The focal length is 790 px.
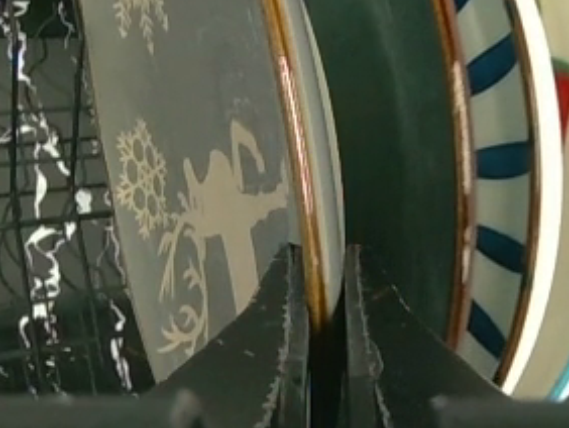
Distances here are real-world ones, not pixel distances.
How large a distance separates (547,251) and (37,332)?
387 mm

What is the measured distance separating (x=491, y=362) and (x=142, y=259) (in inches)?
4.77

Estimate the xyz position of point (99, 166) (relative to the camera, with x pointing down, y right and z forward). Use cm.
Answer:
(-3.3, -12.5, 54.6)

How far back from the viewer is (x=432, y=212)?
14.8 cm

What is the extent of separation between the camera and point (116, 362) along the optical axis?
0.500m

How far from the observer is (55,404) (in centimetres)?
3.6

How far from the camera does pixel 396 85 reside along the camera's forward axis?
153 millimetres

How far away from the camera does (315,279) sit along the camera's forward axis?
0.403 feet

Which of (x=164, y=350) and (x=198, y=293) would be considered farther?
(x=164, y=350)

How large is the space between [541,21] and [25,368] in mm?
395

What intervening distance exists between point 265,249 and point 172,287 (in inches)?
2.46

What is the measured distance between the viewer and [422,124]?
0.485ft

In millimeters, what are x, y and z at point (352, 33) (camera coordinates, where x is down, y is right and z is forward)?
(-38, 14, 162)

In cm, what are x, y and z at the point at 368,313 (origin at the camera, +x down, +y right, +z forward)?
(1.3, 1.1, 10.7)

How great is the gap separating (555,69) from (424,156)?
4.5 cm

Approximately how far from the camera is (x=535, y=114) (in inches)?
6.33

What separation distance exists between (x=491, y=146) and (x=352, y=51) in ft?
0.121

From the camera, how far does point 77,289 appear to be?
50.9cm

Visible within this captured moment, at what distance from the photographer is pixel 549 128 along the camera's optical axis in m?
0.163
